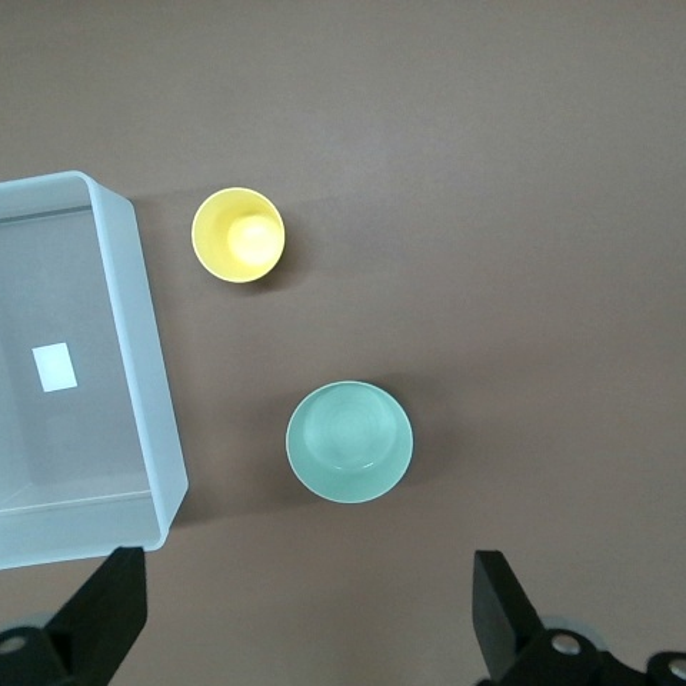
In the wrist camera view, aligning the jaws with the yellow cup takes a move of 9.6cm to the left and 14.4cm up.
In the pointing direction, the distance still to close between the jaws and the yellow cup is 37.8cm.
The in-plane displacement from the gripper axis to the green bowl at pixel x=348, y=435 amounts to 1.0cm to the right and 6.1cm down.
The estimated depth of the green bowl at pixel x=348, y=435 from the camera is 56.7cm.
